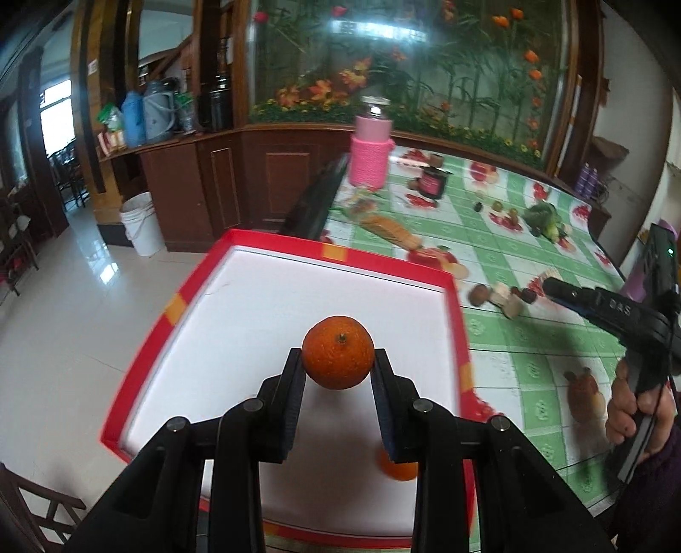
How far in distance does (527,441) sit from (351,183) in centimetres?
52.2

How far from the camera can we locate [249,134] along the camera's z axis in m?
1.129

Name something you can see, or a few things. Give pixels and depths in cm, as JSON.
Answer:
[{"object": "orange", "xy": [338, 352], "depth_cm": 10.3}, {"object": "red-rimmed tray", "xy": [272, 242], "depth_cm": 28.8}]

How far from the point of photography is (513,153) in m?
1.103

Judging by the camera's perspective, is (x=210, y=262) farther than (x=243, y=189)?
No

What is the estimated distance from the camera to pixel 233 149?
116.5 cm

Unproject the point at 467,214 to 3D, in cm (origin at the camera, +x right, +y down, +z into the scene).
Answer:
(26.0, -14.7, 46.8)

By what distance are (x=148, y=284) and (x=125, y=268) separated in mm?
346

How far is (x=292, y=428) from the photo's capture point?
79 millimetres

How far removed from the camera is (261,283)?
26.5 centimetres

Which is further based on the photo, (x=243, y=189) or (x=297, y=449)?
(x=243, y=189)

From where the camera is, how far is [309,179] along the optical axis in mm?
1309

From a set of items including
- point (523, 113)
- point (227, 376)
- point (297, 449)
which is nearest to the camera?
point (297, 449)

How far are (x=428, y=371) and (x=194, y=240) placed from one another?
1.580 metres

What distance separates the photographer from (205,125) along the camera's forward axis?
3.410 feet

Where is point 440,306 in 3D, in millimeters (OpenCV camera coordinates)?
(113, 21, 274)

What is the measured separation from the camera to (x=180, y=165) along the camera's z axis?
108.1 centimetres

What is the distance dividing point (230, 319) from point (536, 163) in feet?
5.613
